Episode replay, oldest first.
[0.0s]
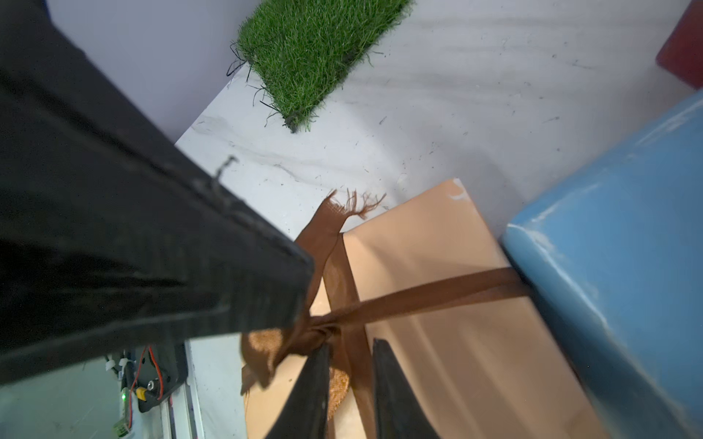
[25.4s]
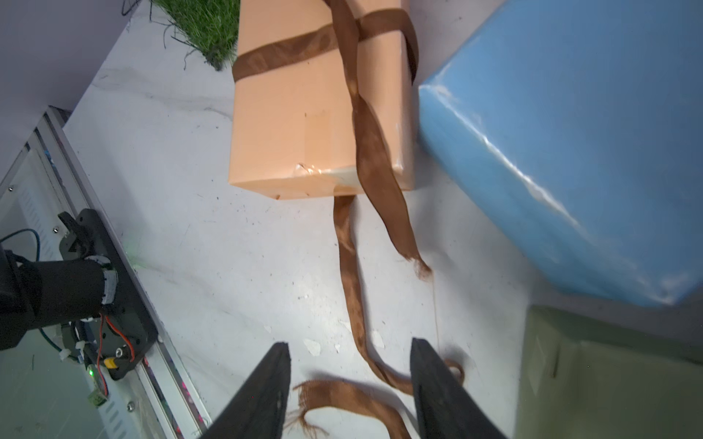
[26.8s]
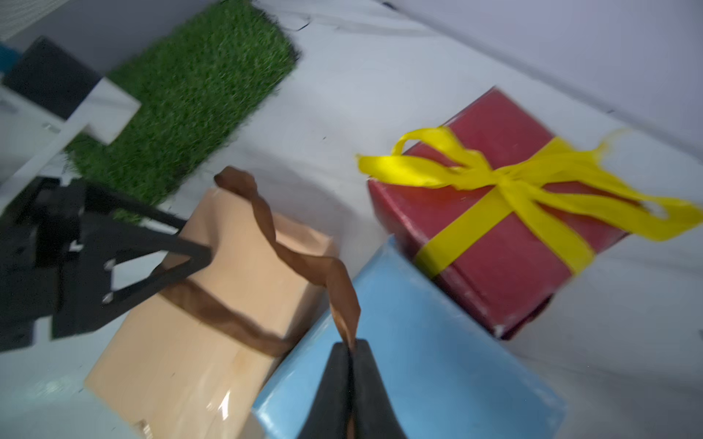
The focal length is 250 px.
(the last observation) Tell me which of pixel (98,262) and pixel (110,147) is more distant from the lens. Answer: pixel (110,147)
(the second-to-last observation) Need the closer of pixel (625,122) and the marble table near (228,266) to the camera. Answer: pixel (625,122)
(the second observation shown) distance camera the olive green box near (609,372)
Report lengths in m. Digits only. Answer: 0.102
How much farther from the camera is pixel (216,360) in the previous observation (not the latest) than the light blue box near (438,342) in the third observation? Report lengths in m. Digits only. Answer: 0.091
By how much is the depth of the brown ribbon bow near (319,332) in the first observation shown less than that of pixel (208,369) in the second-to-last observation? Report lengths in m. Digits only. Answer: 0.146
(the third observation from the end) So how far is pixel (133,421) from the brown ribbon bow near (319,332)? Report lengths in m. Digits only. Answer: 0.345
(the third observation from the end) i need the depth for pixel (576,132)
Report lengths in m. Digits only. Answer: 0.171
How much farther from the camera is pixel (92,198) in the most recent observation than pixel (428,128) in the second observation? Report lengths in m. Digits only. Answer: 0.034
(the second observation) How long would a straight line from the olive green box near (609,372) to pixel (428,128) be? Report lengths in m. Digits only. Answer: 0.132
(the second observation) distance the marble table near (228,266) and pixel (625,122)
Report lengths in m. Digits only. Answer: 0.287
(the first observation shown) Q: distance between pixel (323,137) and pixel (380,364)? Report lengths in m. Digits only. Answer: 0.237
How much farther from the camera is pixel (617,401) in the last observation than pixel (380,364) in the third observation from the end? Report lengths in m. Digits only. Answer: 0.109
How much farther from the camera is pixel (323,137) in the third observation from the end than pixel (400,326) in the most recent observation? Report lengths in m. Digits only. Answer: 0.124
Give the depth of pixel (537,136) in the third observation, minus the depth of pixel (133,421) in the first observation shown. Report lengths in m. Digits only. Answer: -0.092
